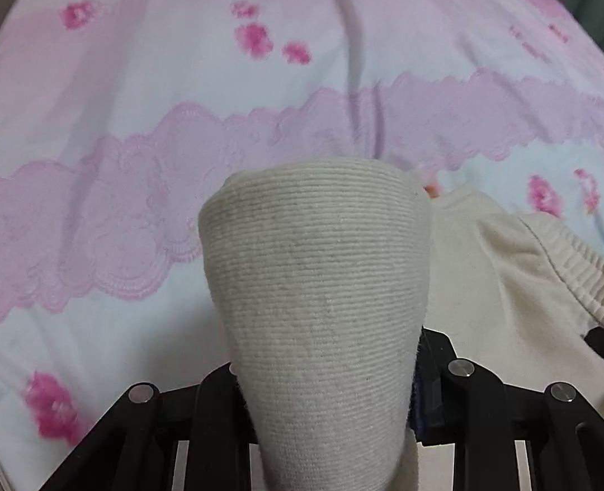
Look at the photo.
Is point (213,244) more distant from the camera than 49 mm? (Y/N) Y
Locate a bed and estimate the distance from the camera (mm). Don't guess: give "None" if it isn't shown. (242,71), 294 mm
Quick sanity check: point (322,302) more than 100 mm out from the camera? (Y/N) N
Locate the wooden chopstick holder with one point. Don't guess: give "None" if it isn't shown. None
